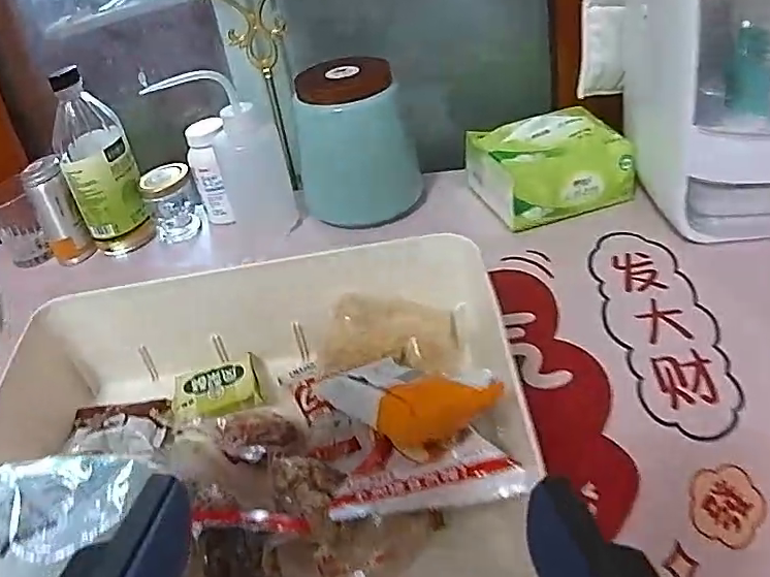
Which of the teal canister and the orange-tipped sachet is at the front, depth-wise?
the orange-tipped sachet
How much jaw opening does the teal canister require?
about 3.9 inches
How far are the green-and-white packet @ x=218, y=388 and the white cloth-draped appliance @ x=768, y=64 from each other?
about 18.9 inches
How far from the camera would you say the green tissue pack is?
about 19.8 inches
Okay, and how long is the teal canister?
about 6.2 inches
The green-and-white packet or the cream rectangular tray, farther from camera?
the green-and-white packet
